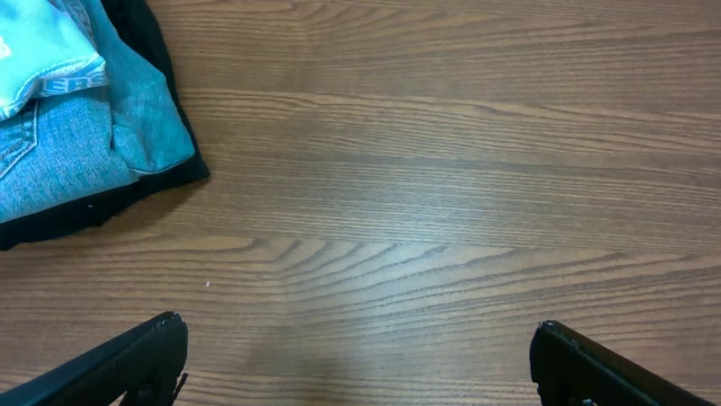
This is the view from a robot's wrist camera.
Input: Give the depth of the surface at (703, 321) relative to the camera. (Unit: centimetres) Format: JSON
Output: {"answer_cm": 34.8}
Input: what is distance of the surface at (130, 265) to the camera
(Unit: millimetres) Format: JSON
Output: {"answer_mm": 339}
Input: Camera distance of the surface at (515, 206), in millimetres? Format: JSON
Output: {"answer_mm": 372}
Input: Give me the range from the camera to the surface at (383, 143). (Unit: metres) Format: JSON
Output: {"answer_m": 0.385}
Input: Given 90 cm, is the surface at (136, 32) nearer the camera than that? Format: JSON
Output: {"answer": true}
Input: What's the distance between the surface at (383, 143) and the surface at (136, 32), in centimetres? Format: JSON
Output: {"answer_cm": 26.4}
